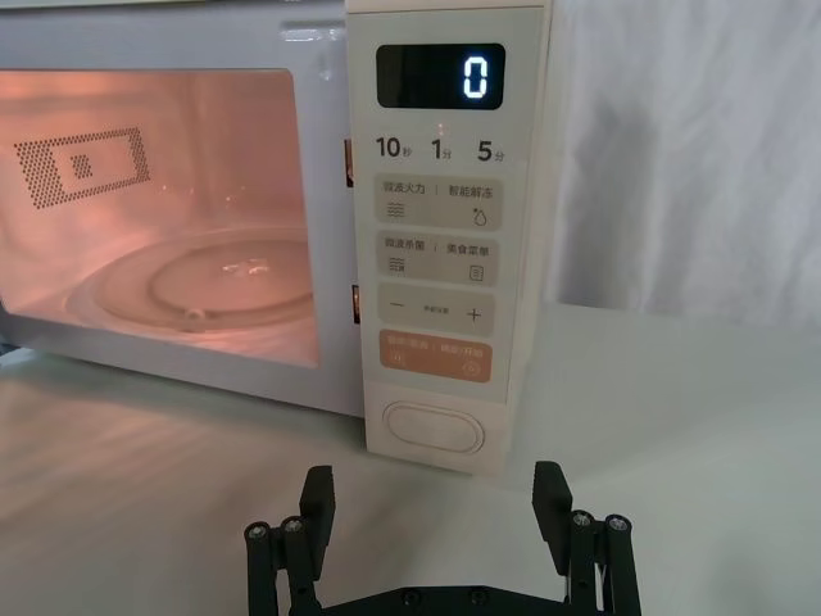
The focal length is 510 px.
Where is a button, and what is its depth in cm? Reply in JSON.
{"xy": [417, 424], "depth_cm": 27.9}
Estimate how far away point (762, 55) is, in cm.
45.6
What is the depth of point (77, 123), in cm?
43.2
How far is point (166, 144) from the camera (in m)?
0.527
